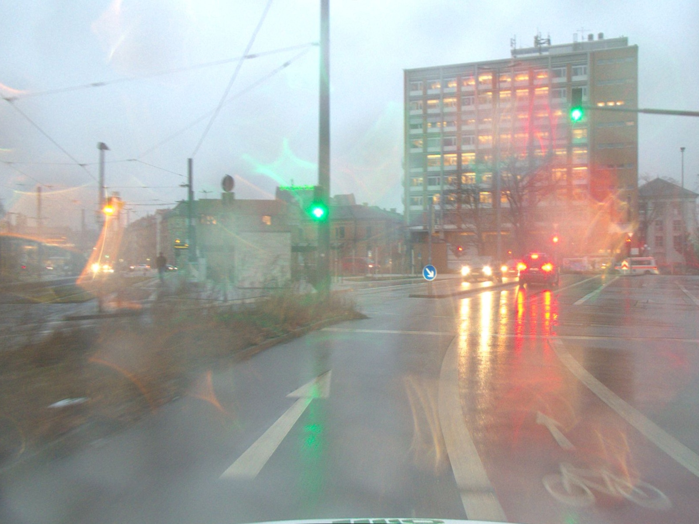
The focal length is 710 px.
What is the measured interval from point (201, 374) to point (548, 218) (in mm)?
61618

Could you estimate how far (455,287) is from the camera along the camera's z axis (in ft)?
92.5

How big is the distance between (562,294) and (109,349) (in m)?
62.1

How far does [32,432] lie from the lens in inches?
216

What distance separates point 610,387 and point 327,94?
1182cm

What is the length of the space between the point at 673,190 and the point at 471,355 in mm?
35005

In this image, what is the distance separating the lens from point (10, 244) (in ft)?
24.2

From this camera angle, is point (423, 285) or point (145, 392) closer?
point (145, 392)

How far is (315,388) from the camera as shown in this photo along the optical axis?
8.23 metres

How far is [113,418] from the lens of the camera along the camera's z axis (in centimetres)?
629

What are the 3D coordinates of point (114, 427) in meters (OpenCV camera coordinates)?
(-2.07, 1.39, 6.22)

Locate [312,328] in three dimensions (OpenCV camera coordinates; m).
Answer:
(-0.77, 1.32, 14.76)

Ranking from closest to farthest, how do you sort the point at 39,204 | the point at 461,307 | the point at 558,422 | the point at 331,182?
1. the point at 558,422
2. the point at 331,182
3. the point at 39,204
4. the point at 461,307

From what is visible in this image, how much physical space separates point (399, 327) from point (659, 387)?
1969cm

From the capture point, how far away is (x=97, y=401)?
6.29 m

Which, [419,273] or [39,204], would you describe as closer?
[39,204]

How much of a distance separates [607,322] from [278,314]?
55.6 meters

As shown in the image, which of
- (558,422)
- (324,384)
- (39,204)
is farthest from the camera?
(39,204)

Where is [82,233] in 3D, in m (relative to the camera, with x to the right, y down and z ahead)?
(-7.56, -0.78, 20.02)

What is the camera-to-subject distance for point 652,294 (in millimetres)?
55757

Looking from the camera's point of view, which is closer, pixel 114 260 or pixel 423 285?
pixel 114 260

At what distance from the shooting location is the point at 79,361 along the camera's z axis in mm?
8002

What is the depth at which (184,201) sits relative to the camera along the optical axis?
2405cm
